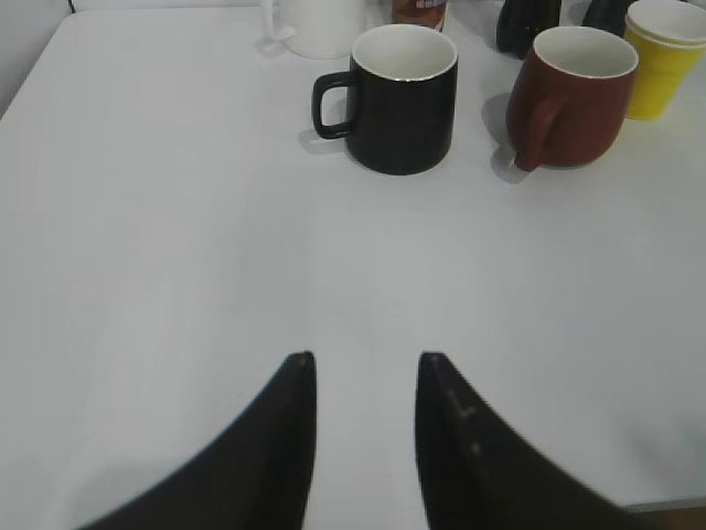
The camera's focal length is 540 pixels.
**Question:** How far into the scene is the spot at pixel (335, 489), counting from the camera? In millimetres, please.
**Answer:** 274 millimetres

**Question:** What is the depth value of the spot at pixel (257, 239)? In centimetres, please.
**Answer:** 38.9 centimetres

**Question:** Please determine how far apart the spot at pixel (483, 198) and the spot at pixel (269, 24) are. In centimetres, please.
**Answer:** 27.3 centimetres

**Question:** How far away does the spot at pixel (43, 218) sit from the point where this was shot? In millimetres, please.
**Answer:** 403 millimetres

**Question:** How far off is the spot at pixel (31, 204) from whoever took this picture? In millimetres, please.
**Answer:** 412 millimetres

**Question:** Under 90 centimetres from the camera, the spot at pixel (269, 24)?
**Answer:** yes

